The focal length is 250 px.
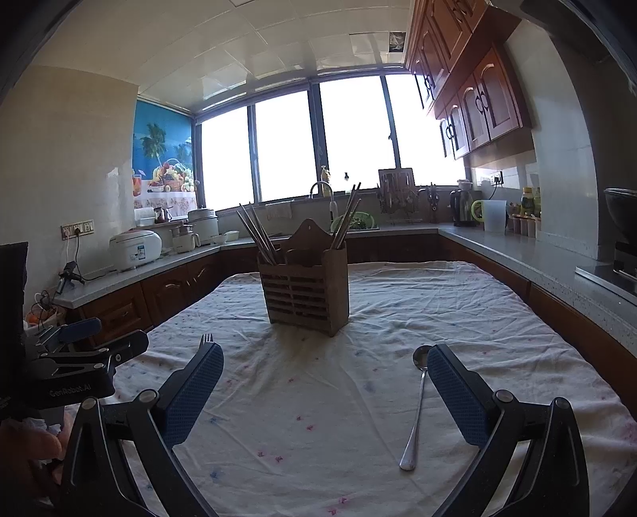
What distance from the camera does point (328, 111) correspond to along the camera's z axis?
194.8 cm

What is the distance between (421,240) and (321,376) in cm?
124.6

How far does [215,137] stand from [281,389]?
9.055 ft

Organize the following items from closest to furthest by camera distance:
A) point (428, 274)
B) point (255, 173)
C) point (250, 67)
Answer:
point (428, 274) → point (250, 67) → point (255, 173)

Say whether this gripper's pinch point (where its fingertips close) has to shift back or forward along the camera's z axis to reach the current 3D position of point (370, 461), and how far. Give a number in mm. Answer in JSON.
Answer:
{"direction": "forward", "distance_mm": 32}

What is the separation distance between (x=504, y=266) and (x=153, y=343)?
2.901 ft

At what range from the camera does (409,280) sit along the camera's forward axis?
0.61 m

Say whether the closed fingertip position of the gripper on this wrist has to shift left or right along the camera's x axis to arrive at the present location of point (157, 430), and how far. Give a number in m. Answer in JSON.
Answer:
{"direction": "left", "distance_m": 0.048}

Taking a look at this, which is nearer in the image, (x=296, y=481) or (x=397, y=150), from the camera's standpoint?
(x=296, y=481)

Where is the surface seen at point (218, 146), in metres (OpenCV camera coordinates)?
(-1.135, -1.368, 2.216)

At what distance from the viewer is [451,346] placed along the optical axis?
0.31 meters

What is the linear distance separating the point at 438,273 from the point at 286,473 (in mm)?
615

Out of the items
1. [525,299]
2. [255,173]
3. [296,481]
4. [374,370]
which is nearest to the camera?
[296,481]

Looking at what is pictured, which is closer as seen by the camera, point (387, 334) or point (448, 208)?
point (387, 334)

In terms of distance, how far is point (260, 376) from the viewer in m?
0.30

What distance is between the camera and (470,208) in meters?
1.28

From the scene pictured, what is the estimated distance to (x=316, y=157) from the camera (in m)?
2.07

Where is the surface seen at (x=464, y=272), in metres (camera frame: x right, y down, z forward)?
(0.389, -0.001, 0.597)

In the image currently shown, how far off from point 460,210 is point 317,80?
1.80m

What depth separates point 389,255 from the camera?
55.94 inches

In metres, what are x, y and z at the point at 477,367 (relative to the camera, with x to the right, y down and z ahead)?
(0.196, 0.120, 0.250)

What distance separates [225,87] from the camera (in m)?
1.76

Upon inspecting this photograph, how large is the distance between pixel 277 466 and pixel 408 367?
0.657ft

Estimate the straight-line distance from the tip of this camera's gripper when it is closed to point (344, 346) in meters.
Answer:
0.24

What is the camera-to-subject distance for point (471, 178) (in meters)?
1.80

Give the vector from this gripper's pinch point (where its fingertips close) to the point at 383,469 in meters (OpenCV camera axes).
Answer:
(0.048, 0.126, 0.021)
